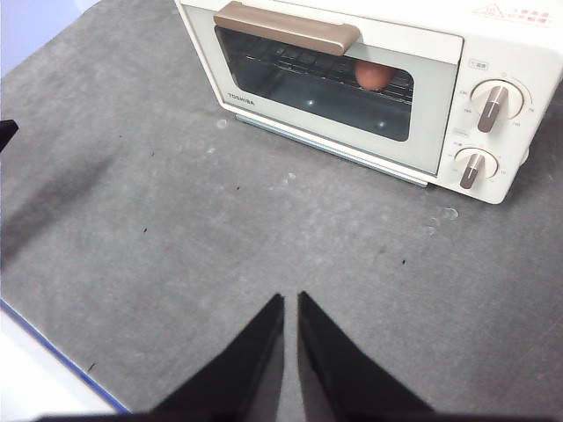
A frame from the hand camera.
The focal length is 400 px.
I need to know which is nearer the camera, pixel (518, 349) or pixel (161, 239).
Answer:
pixel (518, 349)
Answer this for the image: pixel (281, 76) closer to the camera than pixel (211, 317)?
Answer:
No.
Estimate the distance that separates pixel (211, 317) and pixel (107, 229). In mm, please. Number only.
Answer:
189
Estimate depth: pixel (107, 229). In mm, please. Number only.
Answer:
492
